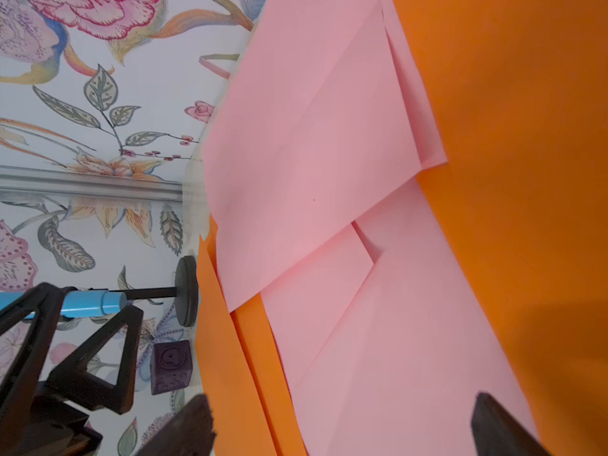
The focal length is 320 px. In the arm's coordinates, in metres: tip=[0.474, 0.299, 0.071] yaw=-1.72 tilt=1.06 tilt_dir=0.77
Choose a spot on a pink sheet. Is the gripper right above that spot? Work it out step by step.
Pink sheet: at (410, 357)
Where the gripper would land: (451, 383)
Gap right in the picture ≈ -0.022 m
Gap up in the picture ≈ 0.005 m
Picture right, in the arm's axes = (cos(yaw), sin(yaw)) = (cos(-1.72), sin(-1.72)) = (-0.149, -0.989)
Picture up, in the arm's axes = (-sin(yaw), cos(yaw)) = (0.989, -0.149)
Move = gap right × picture right + gap up × picture up = -0.022 × (-0.149, -0.989) + 0.005 × (0.989, -0.149) = (0.008, 0.021) m
Target = tip + move = (0.474, 0.299) + (0.008, 0.021) = (0.482, 0.320) m
Length of the move = √(0.008² + 0.021²) = 0.022 m
Lined up (within 0.02 m)? 0.022 ≥ 0.02, so no
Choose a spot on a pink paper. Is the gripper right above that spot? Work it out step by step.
Pink paper: at (308, 297)
Where the gripper would land: (451, 383)
Gap right in the picture ≈ -0.109 m
Gap up in the picture ≈ 0.024 m
Picture right, in the arm's axes = (cos(yaw), sin(yaw)) = (cos(-1.72), sin(-1.72)) = (-0.149, -0.989)
Picture up, in the arm's axes = (-sin(yaw), cos(yaw)) = (0.989, -0.149)
Move = gap right × picture right + gap up × picture up = -0.109 × (-0.149, -0.989) + 0.024 × (0.989, -0.149) = (0.040, 0.104) m
Target = tip + move = (0.474, 0.299) + (0.040, 0.104) = (0.514, 0.403) m
Length of the move = √(0.040² + 0.104²) = 0.111 m
Lined up (within 0.02 m)? 0.111 ≥ 0.02, so no
